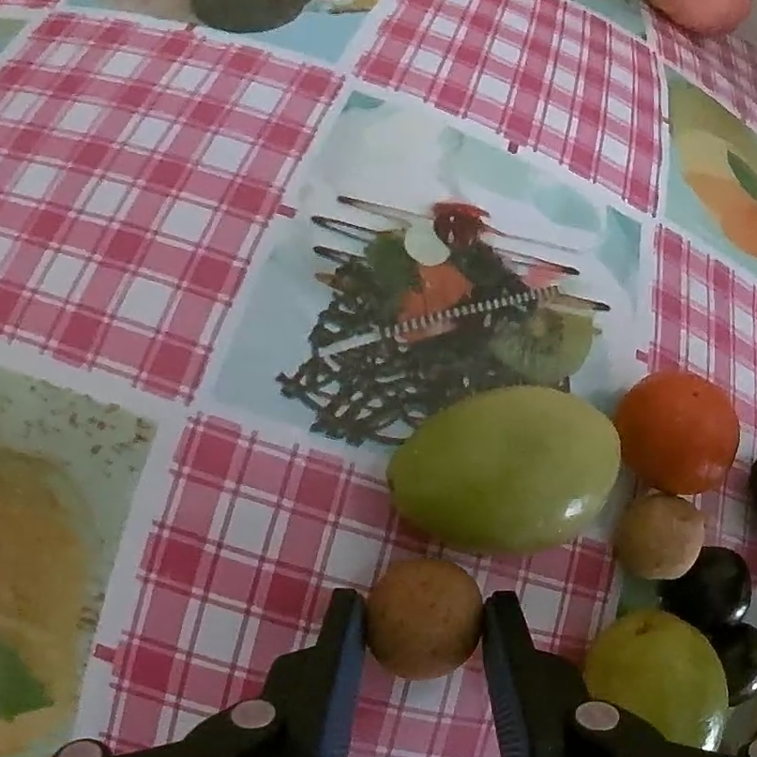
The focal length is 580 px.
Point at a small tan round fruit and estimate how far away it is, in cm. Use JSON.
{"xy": [424, 620], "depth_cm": 11.2}
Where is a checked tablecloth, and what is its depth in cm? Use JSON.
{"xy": [107, 168], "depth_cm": 13.3}
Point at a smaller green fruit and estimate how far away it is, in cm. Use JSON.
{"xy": [656, 676], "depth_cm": 12.0}
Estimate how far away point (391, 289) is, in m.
0.153
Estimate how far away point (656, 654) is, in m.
0.122
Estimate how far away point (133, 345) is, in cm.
12.8
